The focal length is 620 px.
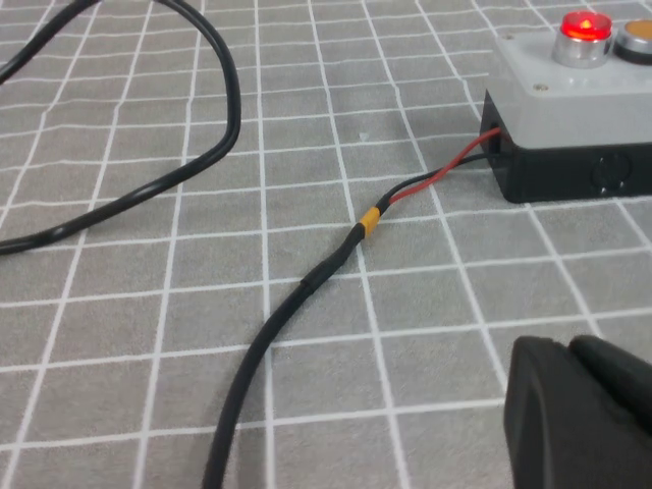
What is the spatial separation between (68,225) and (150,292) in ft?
0.215

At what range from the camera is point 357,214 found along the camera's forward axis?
34.0cm

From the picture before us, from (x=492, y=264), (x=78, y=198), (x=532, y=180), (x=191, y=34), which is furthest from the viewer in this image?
(x=191, y=34)

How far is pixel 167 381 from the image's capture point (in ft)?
0.861

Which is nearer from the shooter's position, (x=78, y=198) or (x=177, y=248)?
(x=177, y=248)

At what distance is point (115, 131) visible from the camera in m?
0.414

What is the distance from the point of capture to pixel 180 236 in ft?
1.091

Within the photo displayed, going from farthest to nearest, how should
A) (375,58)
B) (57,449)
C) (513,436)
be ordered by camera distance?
(375,58) > (57,449) > (513,436)

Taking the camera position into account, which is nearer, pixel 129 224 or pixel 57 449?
pixel 57 449

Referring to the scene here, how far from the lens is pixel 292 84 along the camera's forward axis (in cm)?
45.3

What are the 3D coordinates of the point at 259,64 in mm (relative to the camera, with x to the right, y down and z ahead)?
(-46, -145, 480)

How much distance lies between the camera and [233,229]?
1.099ft

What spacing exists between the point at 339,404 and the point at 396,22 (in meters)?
0.380

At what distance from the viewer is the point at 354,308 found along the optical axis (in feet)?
0.949

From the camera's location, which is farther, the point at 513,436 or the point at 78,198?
the point at 78,198

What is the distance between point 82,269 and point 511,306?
0.212 meters

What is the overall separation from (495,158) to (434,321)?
12.1cm

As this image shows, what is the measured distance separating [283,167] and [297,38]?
184 mm

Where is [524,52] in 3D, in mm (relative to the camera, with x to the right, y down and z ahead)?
(108, -105, 327)

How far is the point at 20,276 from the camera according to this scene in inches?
12.36

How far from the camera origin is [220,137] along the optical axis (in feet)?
1.327

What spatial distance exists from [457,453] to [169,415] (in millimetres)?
114

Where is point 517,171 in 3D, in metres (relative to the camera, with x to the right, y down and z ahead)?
(0.105, -0.043, 0.328)
